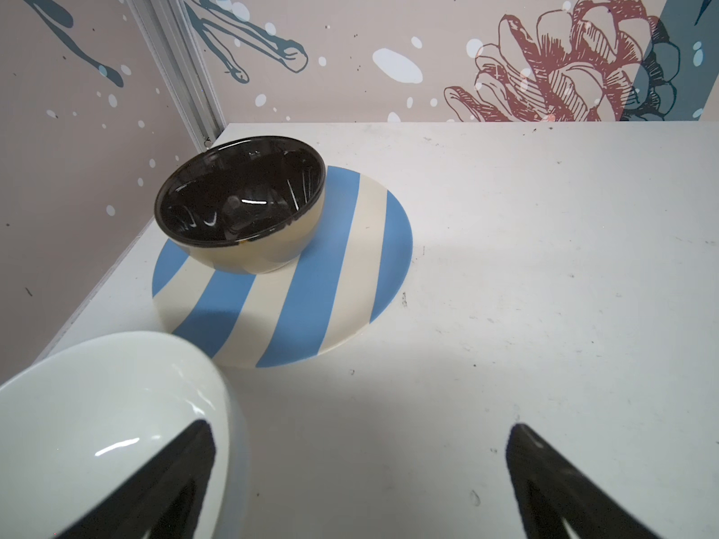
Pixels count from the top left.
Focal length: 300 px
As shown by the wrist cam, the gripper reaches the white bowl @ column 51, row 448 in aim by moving down.
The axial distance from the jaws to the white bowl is 0.021 m.
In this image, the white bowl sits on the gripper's left.
